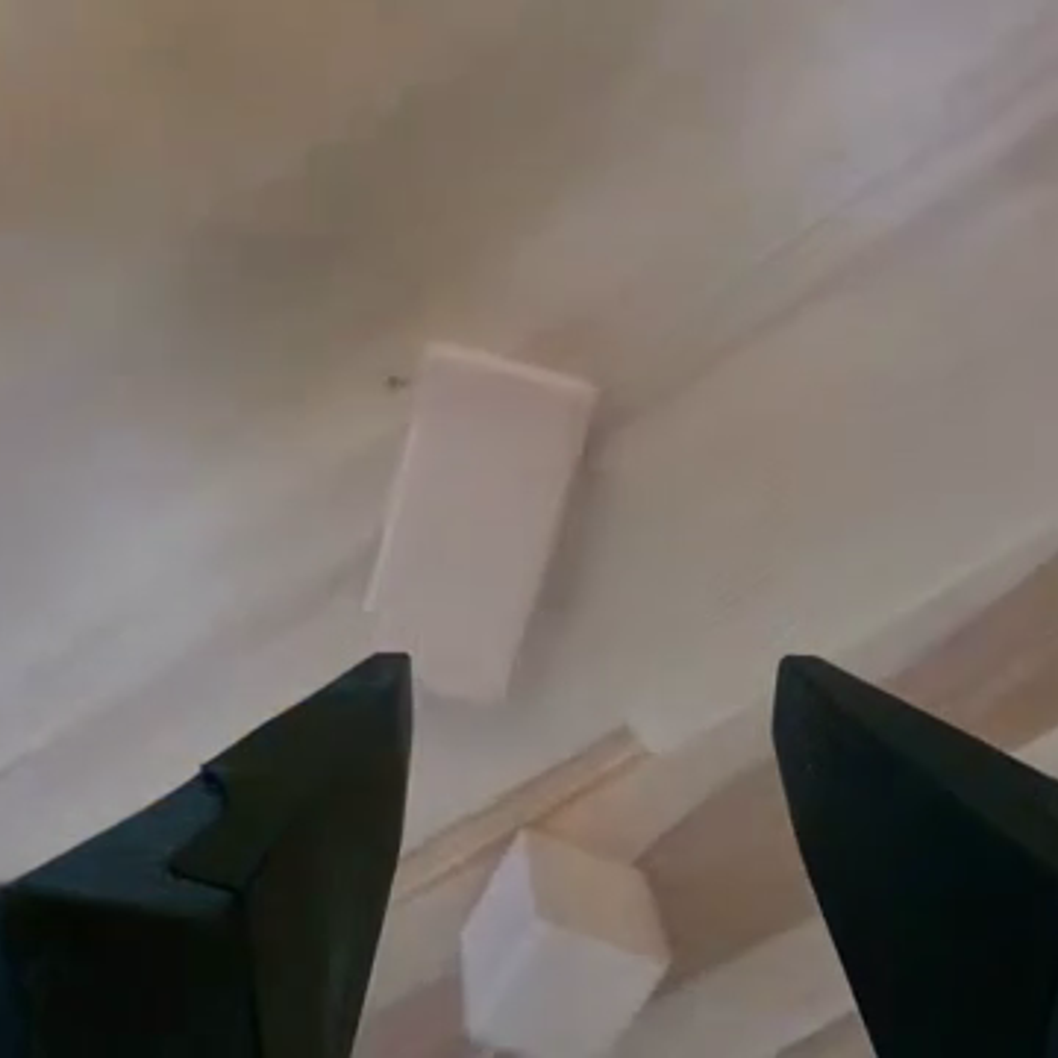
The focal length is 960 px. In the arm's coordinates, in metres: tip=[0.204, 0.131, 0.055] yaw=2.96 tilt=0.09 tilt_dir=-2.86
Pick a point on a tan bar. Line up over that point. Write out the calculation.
Tan bar: at (480, 521)
Spot straight below the gripper: (548, 528)
Gap right in the image ≈ -0.012 m
Gap up in the image ≈ 0.001 m
Image right, in the arm's axes = (cos(yaw), sin(yaw)) = (cos(2.96), sin(2.96)) = (-0.984, 0.181)
Image up, in the arm's axes = (-sin(yaw), cos(yaw)) = (-0.181, -0.984)
Move = gap right · image right + gap up · image up = -0.012 · (-0.984, 0.181) + 0.001 · (-0.181, -0.984) = (0.012, -0.003) m
Goal = tip + move = (0.204, 0.131) + (0.012, -0.003) = (0.216, 0.128) m
Distance to move = √(0.012² + (-0.003)²) = 0.012 m
Lined up before moving (within 0.02 m)? 0.012 < 0.02, so yes
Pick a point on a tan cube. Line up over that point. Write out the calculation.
Tan cube: at (562, 933)
Spot straight below the gripper: (548, 528)
Gap right in the image ≈ 0.001 m
Gap up in the image ≈ -0.071 m
Image right, in the arm's axes = (cos(yaw), sin(yaw)) = (cos(2.96), sin(2.96)) = (-0.984, 0.181)
Image up, in the arm's axes = (-sin(yaw), cos(yaw)) = (-0.181, -0.984)
Move = gap right · image right + gap up · image up = 0.001 · (-0.984, 0.181) + (-0.071) · (-0.181, -0.984) = (0.012, 0.070) m
Goal = tip + move = (0.204, 0.131) + (0.012, 0.070) = (0.216, 0.201) m
Distance to move = √(0.012² + 0.070²) = 0.071 m
Lined up before moving (within 0.02 m)? 0.071 ≥ 0.02, so no
